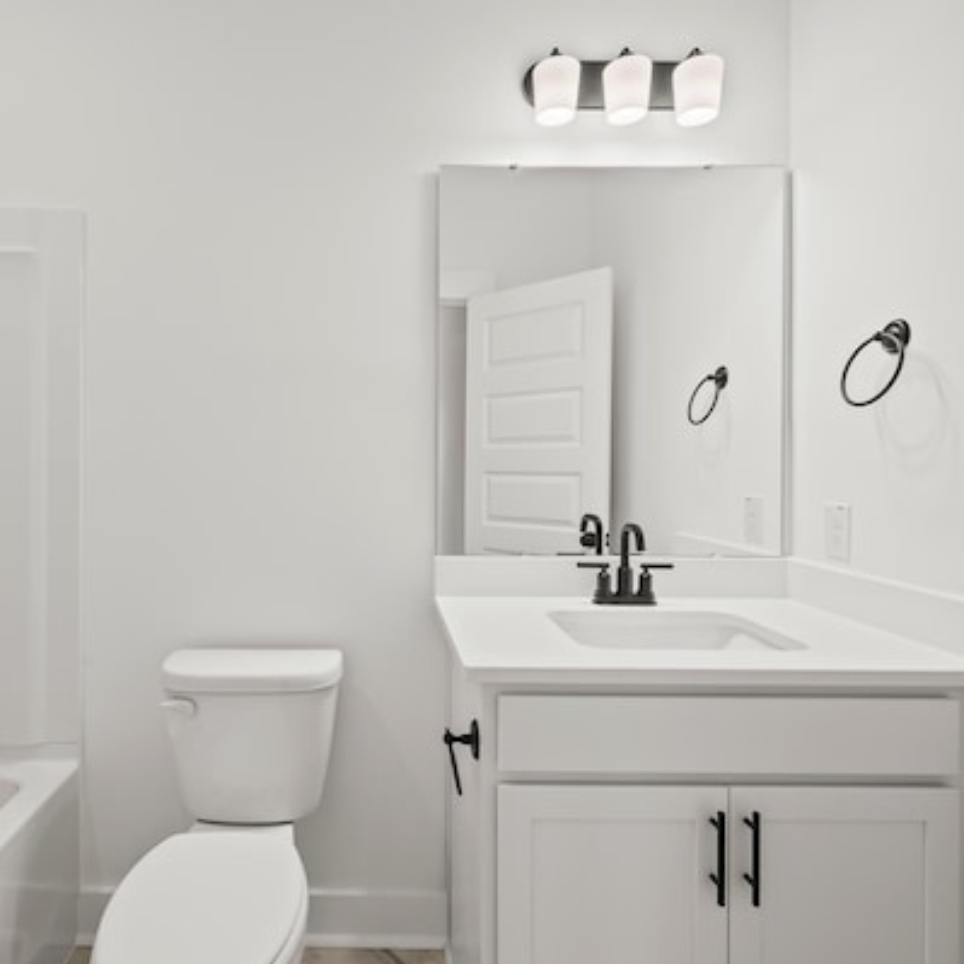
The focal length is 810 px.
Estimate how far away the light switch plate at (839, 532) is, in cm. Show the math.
Edge pixels: (838, 503), (837, 562)
Physical size ≈ 12.4 cm
Apparent size = √((838 − 837)² + (562 − 503)²) = 59 px
Depth = focal length × physical size / apparent size = 810 × 12.4 / 59 = 170.2 cm
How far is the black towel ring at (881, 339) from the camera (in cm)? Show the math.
Edge pixels: (908, 322), (843, 402)
Physical size ≈ 18.6 cm
Apparent size = √((908 − 843)² + (402 − 322)²) = 103 px
Depth = focal length × physical size / apparent size = 810 × 18.6 / 103 = 146.3 cm
